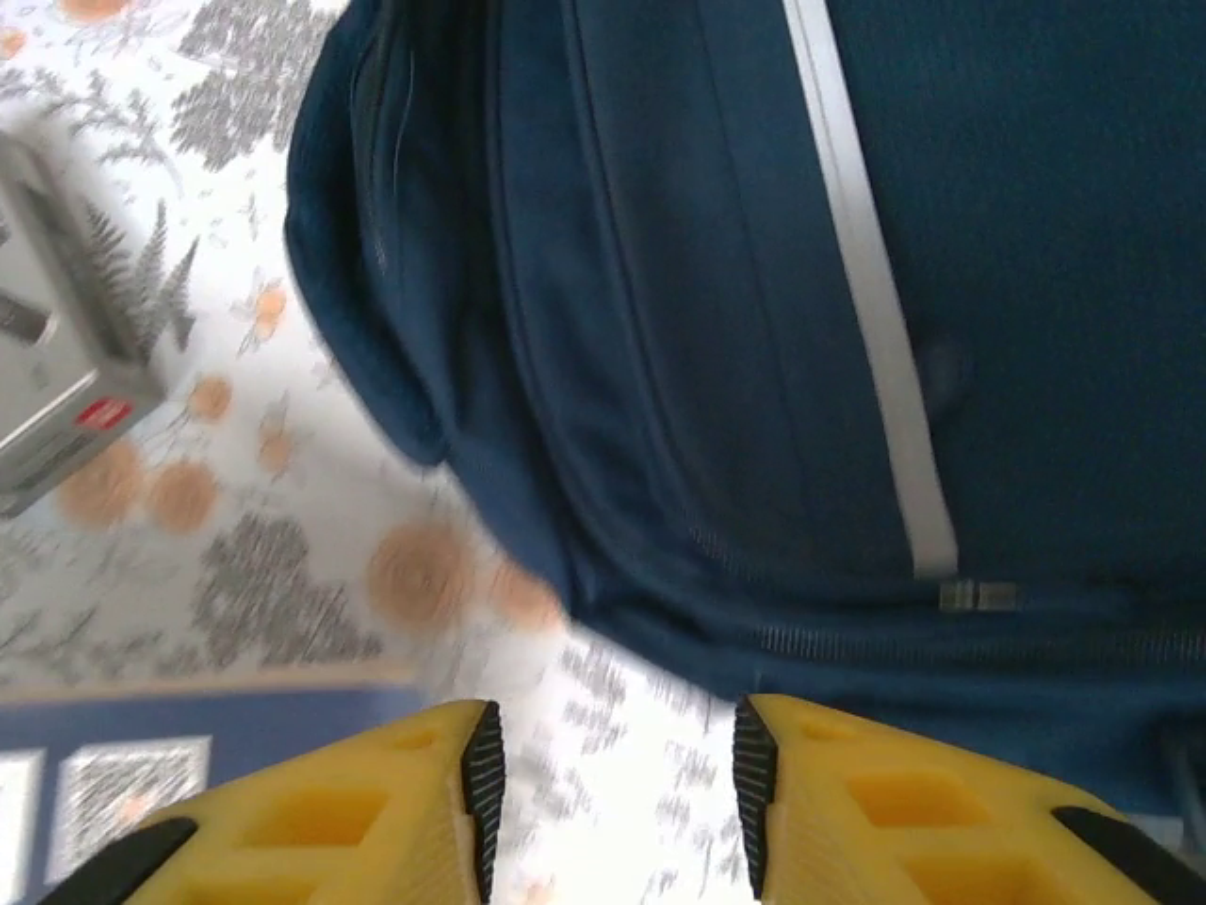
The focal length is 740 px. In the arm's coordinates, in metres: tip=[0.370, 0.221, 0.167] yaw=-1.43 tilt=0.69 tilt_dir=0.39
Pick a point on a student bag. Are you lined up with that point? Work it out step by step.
Student bag: at (643, 281)
Spot straight below the gripper: (692, 675)
Offset right in the image: about -0.005 m
Offset up in the image: about 0.094 m
Image right, in the arm's axes = (cos(yaw), sin(yaw)) = (cos(-1.43), sin(-1.43)) = (0.140, -0.990)
Image up, in the arm's axes = (-sin(yaw), cos(yaw)) = (0.990, 0.140)
Move = offset right * image right + offset up * image up = -0.005 * (0.140, -0.990) + 0.094 * (0.990, 0.140) = (0.092, 0.018) m
New position = tip + move = (0.370, 0.221) + (0.092, 0.018) = (0.462, 0.239) m
Distance to move = sqrt(0.092^2 + 0.018^2) = 0.094 m
Lined up (within 0.02 m)? 0.094 >= 0.02, so no
